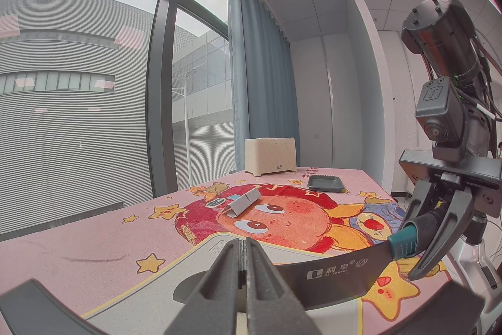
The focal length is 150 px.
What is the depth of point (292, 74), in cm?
239.0
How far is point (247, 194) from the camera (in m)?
0.338
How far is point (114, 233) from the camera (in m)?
0.206
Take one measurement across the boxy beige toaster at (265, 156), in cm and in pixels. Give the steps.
Actual size ≈ 24.5 cm
Edge pixels: (244, 158), (295, 155)
Apparent size = sqrt((295 - 244)^2 + (158 - 155)^2) = 51 px
